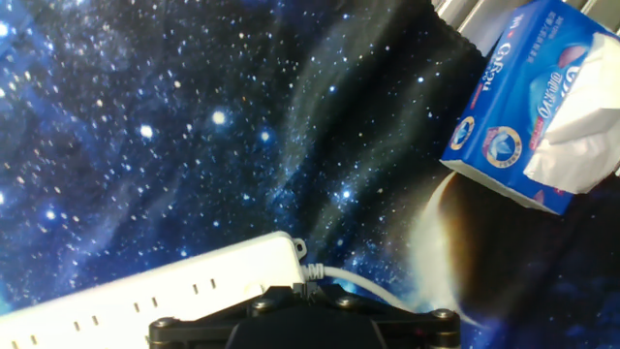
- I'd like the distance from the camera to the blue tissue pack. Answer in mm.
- The blue tissue pack lies at roughly 314 mm from the camera.
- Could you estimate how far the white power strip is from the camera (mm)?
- The photo places the white power strip at a depth of 297 mm.
